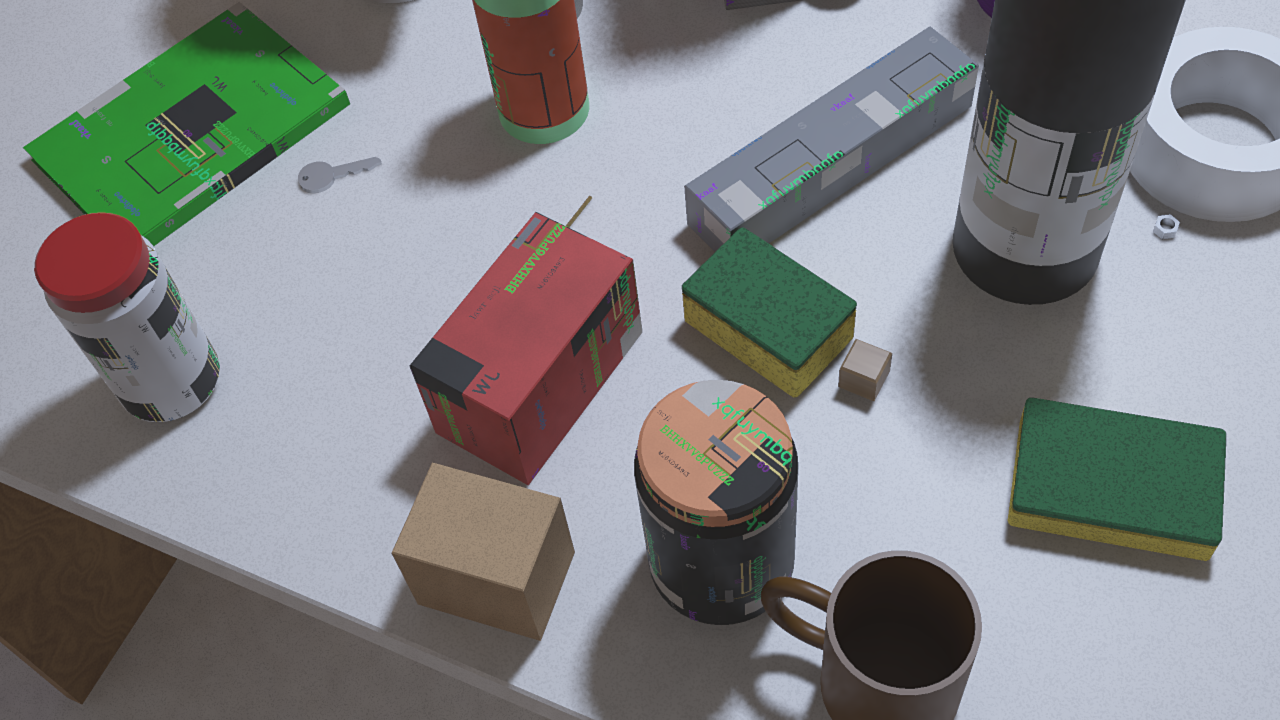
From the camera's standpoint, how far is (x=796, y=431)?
2.767 ft

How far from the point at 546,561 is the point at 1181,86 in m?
0.501

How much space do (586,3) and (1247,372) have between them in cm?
49.7

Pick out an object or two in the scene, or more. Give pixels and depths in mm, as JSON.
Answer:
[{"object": "book", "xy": [188, 125], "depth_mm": 981}]

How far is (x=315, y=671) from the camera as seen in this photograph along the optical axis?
1.562m

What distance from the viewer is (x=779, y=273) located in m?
0.856

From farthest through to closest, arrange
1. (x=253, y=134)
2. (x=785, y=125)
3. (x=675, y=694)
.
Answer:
(x=253, y=134) > (x=785, y=125) > (x=675, y=694)

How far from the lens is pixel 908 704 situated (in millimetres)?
680

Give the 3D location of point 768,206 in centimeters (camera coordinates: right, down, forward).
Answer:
(7.6, -9.1, 88.0)

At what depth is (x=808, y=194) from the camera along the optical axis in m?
0.901

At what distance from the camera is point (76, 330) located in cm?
79.0

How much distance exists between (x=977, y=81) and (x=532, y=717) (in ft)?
2.767

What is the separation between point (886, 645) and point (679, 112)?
386 millimetres

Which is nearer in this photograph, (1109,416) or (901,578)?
(901,578)

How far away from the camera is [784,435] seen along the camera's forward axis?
69.2cm

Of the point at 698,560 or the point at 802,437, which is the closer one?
the point at 698,560

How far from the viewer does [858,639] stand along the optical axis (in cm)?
77.2

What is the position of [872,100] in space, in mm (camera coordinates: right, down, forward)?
(143, -160, 916)
